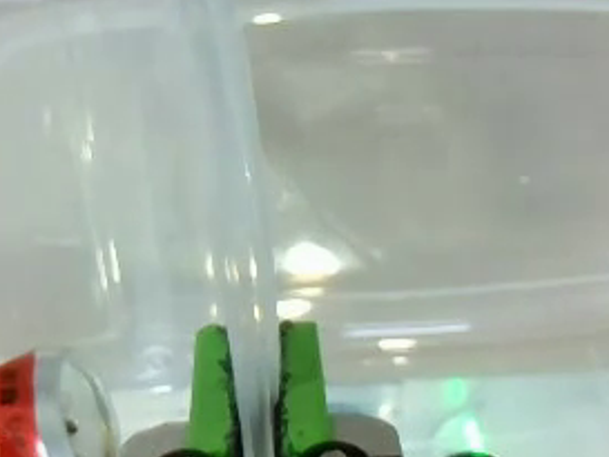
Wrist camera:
How far away does the surface at (103, 85) sit from the point where this was shot?
=> It's about 31.0 cm away.
i need the depth for the surface at (558, 413)
=> The depth is 42.3 cm.
What's the distance between the surface at (103, 85) and the surface at (556, 371)?
=> About 27.0 cm apart.
What distance is there between the surface at (520, 139) and the surface at (371, 371)?
=> ~13.7 cm
What depth does the camera see the surface at (179, 246) at?
=> Roughly 35.0 cm from the viewpoint.
How far is the surface at (556, 371) from me, looking through this camera?
=> Close to 41.1 cm.
Is the surface at (520, 139) nearer the camera than the surface at (371, 371), or is it the reverse?
=> Looks like the surface at (520, 139).
